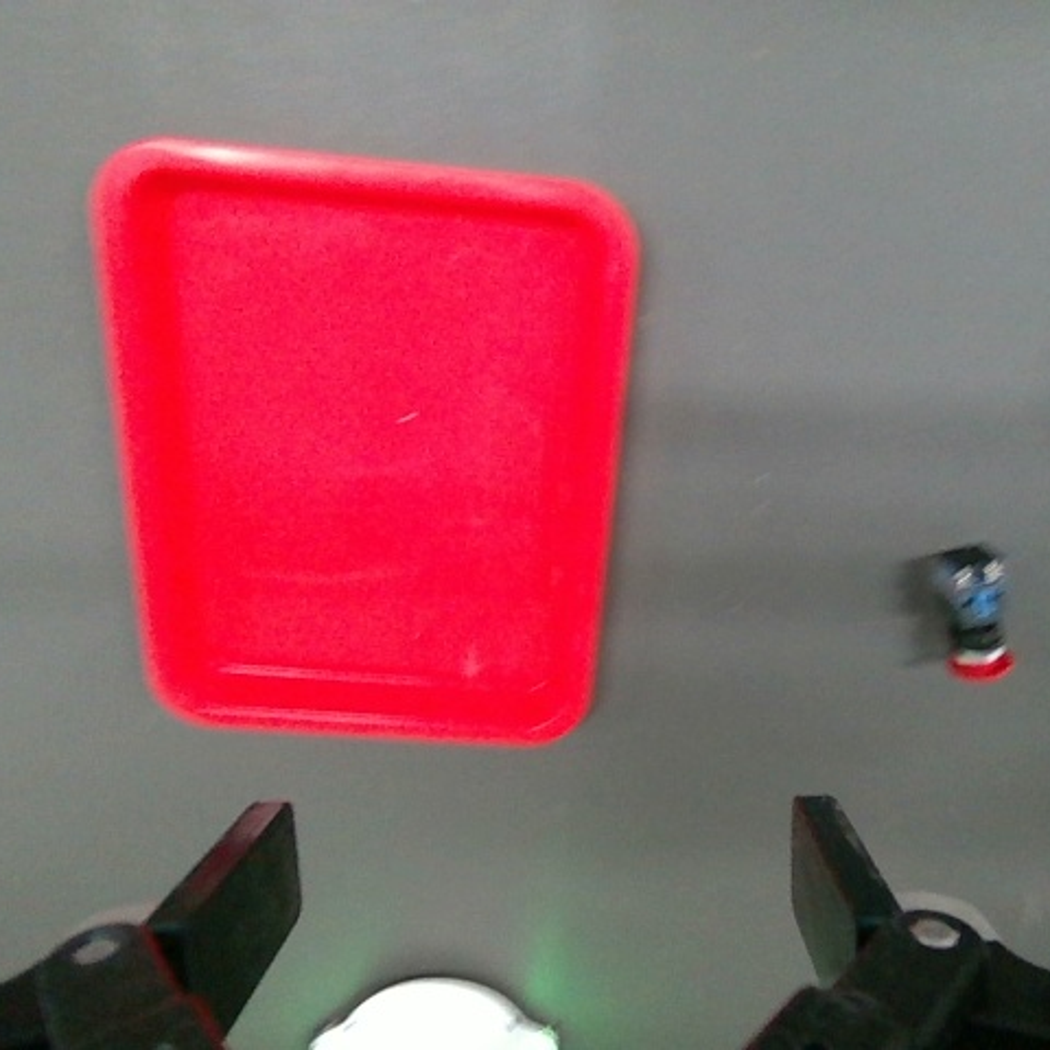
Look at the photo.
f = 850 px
Edge to edge, how wide is the red tray at [368, 355]? -> 27.6 centimeters.
